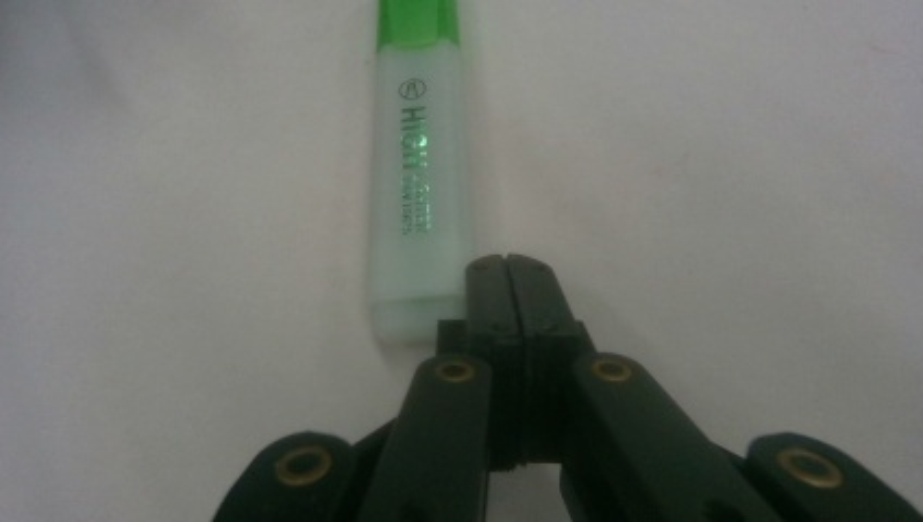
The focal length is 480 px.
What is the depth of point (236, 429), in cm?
11.4
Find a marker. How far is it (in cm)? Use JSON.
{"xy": [421, 214], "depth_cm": 12.4}
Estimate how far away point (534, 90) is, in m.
0.144
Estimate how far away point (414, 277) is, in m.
0.116
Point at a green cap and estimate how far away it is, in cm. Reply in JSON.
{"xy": [419, 22], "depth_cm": 14.4}
